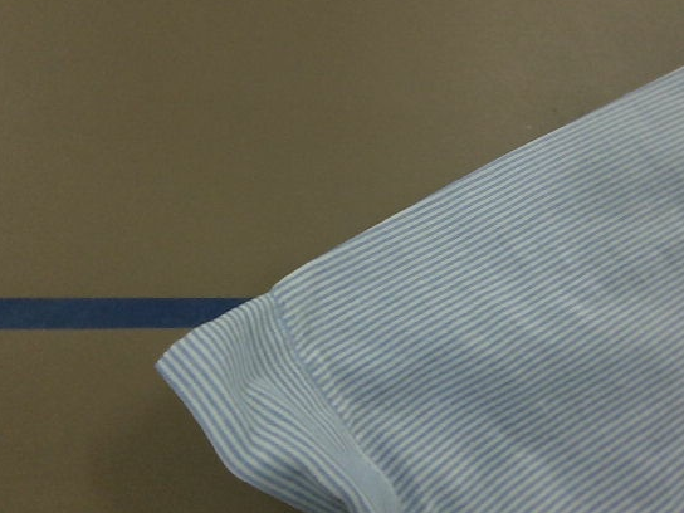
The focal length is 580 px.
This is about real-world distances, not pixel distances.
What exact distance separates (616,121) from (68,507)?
0.230m

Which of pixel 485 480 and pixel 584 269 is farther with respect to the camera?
pixel 584 269

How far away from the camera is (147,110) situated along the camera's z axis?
20.3 centimetres

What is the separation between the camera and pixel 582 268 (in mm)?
204

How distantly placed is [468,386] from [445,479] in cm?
2.9

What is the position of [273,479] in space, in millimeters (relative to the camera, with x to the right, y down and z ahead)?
(-18, 59, 154)

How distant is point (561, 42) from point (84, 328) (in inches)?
8.24

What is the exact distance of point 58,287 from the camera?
179mm

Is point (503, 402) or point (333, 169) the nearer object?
point (503, 402)

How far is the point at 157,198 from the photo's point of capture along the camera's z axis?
0.634ft

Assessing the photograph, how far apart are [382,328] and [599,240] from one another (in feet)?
0.285

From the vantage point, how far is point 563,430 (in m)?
0.184

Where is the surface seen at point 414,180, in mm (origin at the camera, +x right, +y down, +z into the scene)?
(26, -27, 209)

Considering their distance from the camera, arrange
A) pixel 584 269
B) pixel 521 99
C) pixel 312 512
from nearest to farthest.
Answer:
pixel 312 512 < pixel 584 269 < pixel 521 99

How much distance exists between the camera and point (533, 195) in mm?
212

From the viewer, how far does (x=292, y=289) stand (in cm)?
18.6

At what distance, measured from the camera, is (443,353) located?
7.22 inches

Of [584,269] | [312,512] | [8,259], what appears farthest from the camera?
[584,269]

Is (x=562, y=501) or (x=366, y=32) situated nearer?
(x=562, y=501)

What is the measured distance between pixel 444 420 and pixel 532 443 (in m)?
0.029

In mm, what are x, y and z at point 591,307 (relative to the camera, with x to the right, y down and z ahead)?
(84, 17, 198)

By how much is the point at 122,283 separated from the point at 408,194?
0.327 feet

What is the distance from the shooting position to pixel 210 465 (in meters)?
0.169
